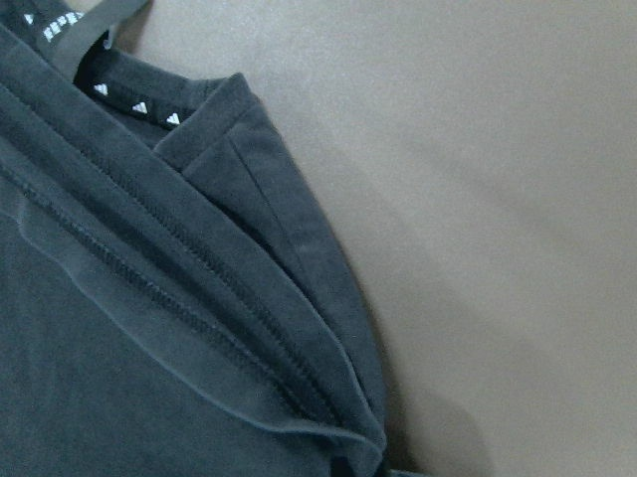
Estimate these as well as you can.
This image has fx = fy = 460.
How far away from the viewer does pixel (405, 185) sit, in cm? Number only.
Answer: 18.3
How much further away from here is pixel (6, 223) than pixel (258, 442), in cm? Number only.
Answer: 3.8
Quick one: pixel (285, 96) nearer the lens than pixel (324, 404)? Write 1 for yes and 0 for no.
Answer: 0
What's the depth to pixel (395, 352), in cm? Number only.
Answer: 17.9
How far into the scene is pixel (385, 377), counting from the camera, in cm? Number only.
Answer: 17.9
Estimate how far pixel (6, 223) lies from pixel (258, 442) in the physical scene. Measure in cm. Number only.
Answer: 15.5
